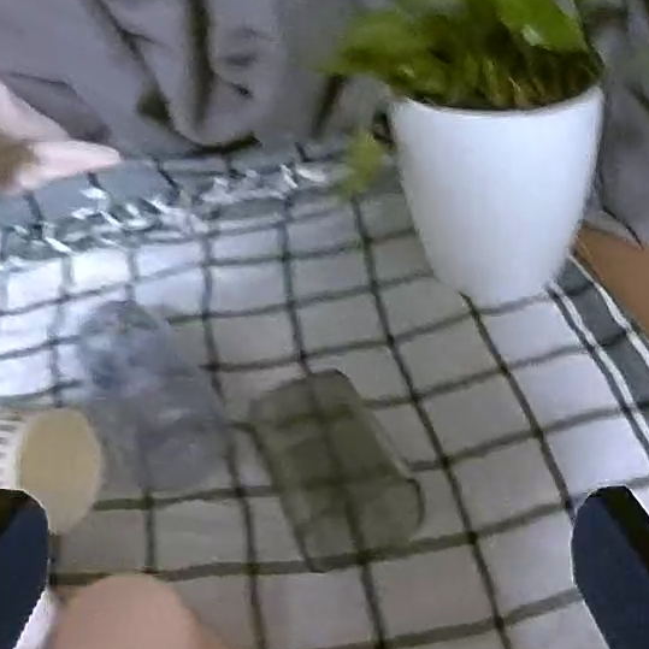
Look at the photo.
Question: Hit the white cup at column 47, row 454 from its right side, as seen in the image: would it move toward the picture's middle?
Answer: no

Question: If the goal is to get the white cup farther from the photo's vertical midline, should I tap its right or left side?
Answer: right

